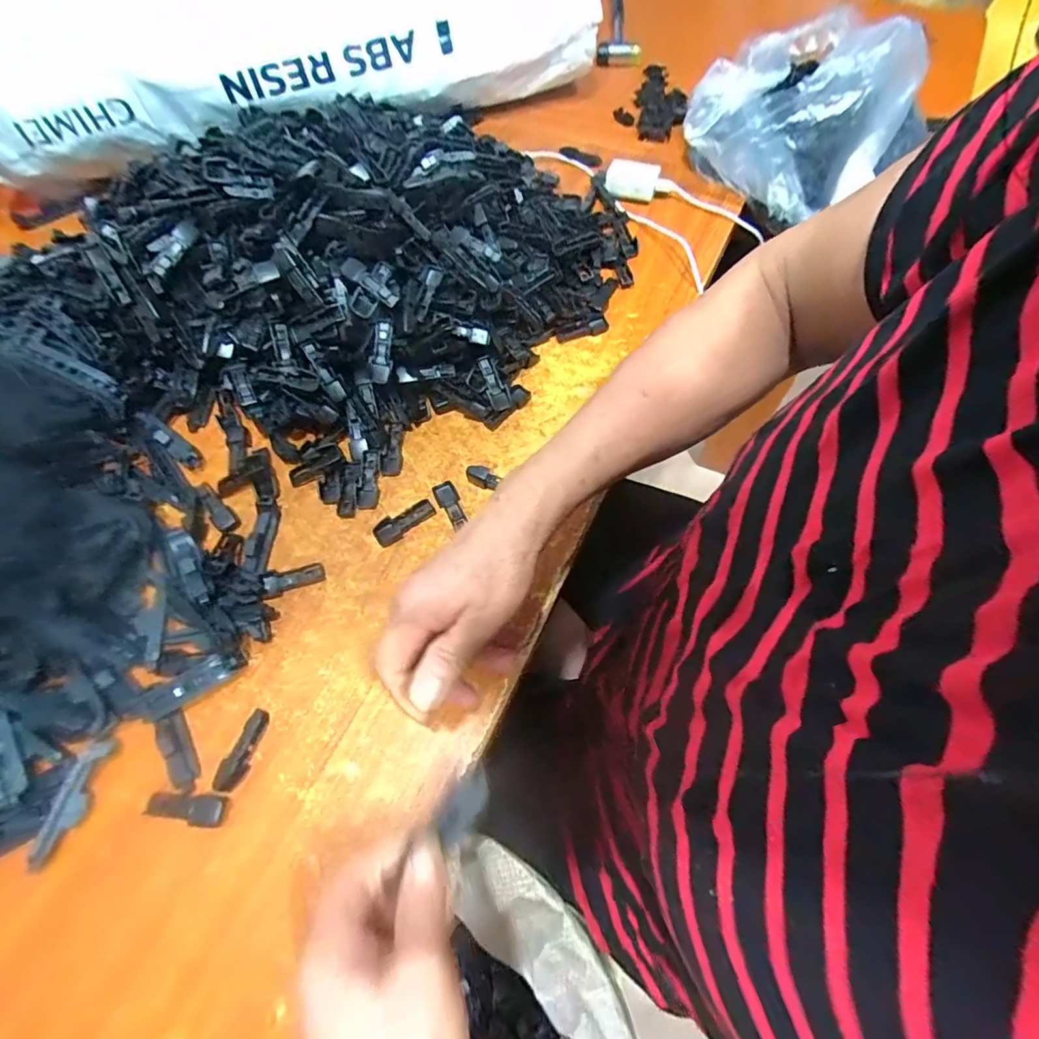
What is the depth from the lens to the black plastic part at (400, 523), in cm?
41.7
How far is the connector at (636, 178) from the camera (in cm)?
57.0
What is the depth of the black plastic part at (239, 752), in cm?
34.4
